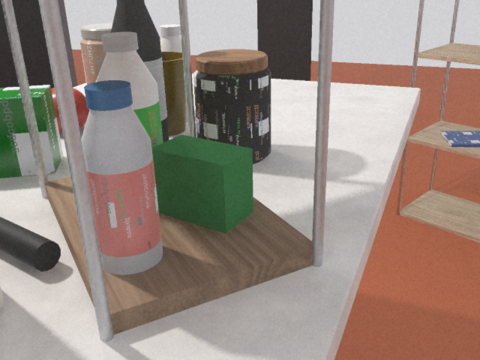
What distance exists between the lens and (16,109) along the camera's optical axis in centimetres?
54.8

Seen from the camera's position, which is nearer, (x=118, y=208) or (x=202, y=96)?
(x=118, y=208)

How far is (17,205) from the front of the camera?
1.675ft

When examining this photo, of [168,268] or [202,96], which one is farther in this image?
[202,96]

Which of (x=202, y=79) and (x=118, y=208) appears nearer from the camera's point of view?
(x=118, y=208)

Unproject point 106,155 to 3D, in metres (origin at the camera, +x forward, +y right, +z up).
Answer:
(0.327, -0.087, 0.016)

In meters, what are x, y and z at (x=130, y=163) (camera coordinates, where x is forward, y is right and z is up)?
(0.334, -0.072, 0.011)

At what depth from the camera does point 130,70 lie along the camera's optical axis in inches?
17.06

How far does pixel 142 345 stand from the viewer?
32.2 centimetres

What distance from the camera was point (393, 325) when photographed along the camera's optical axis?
1.44 metres

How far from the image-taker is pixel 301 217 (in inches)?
18.51

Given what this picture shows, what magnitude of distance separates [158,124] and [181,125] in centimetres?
23.9

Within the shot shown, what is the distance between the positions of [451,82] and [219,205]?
160.26 inches

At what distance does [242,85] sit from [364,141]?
20.0 cm

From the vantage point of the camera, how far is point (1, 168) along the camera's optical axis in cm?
57.2

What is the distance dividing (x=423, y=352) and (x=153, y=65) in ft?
3.68

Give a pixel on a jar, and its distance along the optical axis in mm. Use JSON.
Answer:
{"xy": [234, 99], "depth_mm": 549}

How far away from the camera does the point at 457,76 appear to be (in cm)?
422.2
